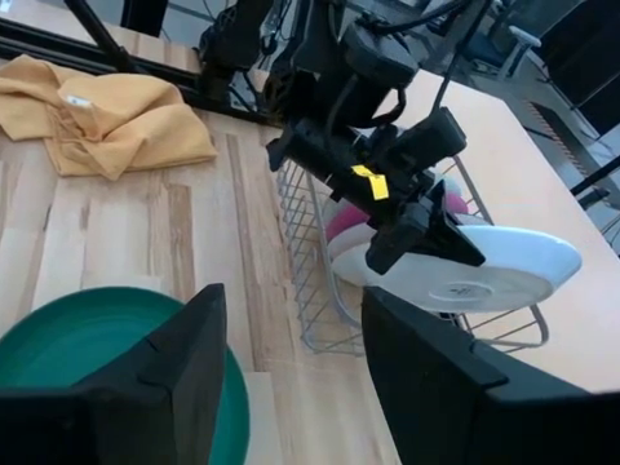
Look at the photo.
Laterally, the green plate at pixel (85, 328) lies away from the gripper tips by 19 cm left.
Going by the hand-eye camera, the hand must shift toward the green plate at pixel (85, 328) down.
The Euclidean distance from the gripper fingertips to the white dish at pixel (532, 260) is 37 cm.
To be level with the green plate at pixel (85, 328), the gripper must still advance 28 cm.
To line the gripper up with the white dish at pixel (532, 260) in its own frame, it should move 24 cm right and 10 cm down.
